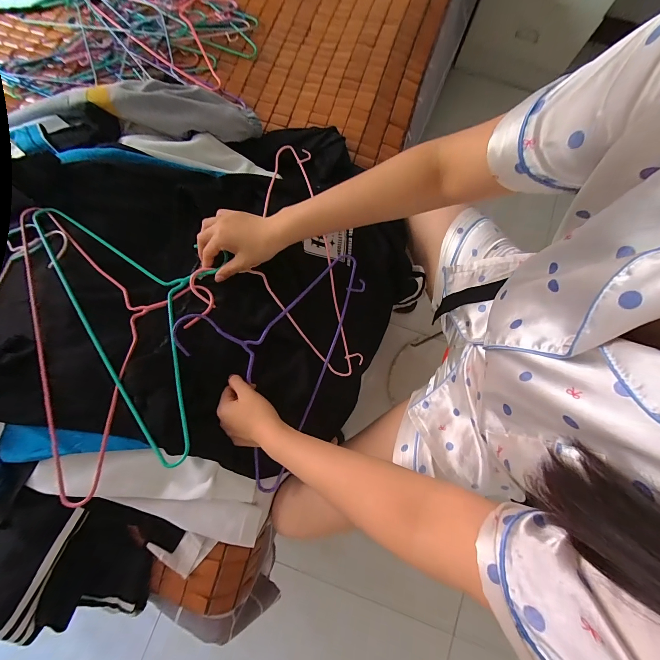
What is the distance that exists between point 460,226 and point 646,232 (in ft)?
1.169

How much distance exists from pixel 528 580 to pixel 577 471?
0.074 m

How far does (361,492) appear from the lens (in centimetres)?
29.5

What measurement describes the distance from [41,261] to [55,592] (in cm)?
47.1

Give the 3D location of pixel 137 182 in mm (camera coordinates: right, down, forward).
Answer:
(-288, -221, 448)

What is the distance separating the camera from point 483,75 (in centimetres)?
121.2

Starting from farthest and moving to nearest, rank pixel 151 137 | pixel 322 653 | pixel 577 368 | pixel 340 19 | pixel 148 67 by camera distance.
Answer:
1. pixel 322 653
2. pixel 340 19
3. pixel 148 67
4. pixel 151 137
5. pixel 577 368

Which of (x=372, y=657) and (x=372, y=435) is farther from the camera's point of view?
(x=372, y=657)

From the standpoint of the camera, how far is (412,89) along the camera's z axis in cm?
67.7

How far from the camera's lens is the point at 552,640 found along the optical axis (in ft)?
0.552

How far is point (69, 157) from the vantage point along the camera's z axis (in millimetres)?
434

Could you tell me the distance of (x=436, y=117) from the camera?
1.396m

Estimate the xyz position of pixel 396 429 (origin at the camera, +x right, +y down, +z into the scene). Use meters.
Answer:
(0.120, 0.180, 0.542)

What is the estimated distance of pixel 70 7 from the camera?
25.68 inches

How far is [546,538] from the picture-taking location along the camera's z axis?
194 mm

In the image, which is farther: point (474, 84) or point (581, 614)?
point (474, 84)

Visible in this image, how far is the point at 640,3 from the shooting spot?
98.0 cm

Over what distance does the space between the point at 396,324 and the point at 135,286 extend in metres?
0.780

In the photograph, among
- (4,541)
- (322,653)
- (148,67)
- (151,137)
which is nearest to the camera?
(4,541)

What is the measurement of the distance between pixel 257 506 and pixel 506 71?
5.638 feet

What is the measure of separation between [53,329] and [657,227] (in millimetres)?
627

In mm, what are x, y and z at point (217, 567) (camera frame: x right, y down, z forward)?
(-173, 366, 461)

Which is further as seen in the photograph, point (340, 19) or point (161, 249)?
point (340, 19)
